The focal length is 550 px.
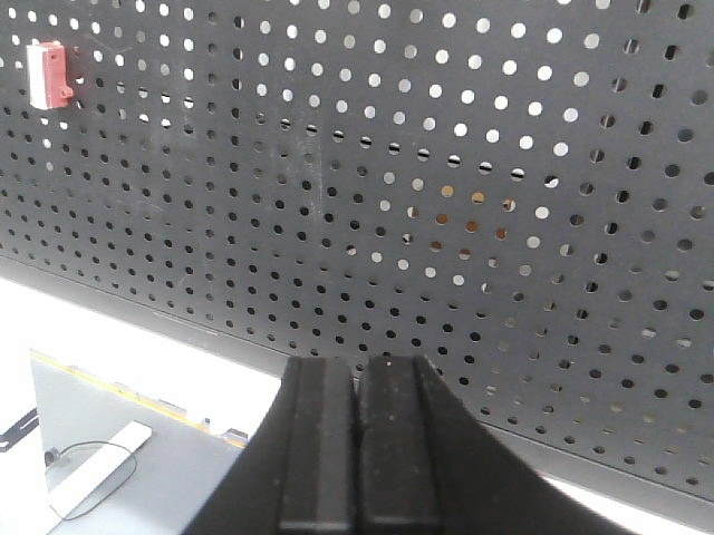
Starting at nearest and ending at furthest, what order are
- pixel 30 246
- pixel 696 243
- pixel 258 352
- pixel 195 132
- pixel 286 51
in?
pixel 696 243 → pixel 286 51 → pixel 195 132 → pixel 258 352 → pixel 30 246

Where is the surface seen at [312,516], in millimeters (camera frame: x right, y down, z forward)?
(-5, 32, 66)

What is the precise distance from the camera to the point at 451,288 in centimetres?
30.8

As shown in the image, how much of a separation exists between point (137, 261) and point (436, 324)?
0.701 feet

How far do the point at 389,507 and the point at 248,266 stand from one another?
0.30 meters

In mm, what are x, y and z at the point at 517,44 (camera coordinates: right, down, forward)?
(74, -94, 254)

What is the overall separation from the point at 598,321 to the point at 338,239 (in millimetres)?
147

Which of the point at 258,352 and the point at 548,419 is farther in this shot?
the point at 258,352

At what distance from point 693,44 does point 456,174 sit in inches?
4.46

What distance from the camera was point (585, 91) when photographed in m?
0.25

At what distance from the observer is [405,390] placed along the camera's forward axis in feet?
0.31

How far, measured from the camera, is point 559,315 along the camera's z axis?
0.29m

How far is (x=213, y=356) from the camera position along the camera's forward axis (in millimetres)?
390

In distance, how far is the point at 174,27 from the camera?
31.5 centimetres

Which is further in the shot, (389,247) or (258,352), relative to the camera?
(258,352)

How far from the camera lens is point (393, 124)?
287 mm

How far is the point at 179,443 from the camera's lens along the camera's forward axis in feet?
4.55

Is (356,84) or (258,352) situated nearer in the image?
(356,84)

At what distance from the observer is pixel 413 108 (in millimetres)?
281

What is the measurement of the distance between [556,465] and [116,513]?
1151mm

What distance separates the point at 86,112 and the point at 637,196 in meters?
0.32

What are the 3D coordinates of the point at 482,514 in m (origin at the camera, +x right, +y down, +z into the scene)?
(0.014, 0.030, 0.063)

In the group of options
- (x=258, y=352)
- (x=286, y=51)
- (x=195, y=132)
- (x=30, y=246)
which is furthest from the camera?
(x=30, y=246)
